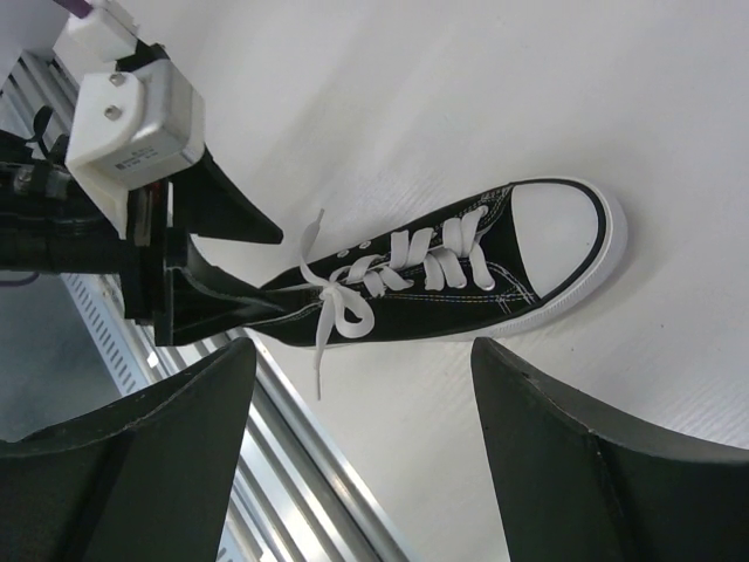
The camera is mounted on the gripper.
Which direction and how far sideways to align the fingertips with the black-and-white sneaker at pixel [500, 260]?
3.0in to the right.
How far ahead, along the approach direction, is the black-and-white sneaker at pixel [500, 260] from the gripper fingers?
3.9in.
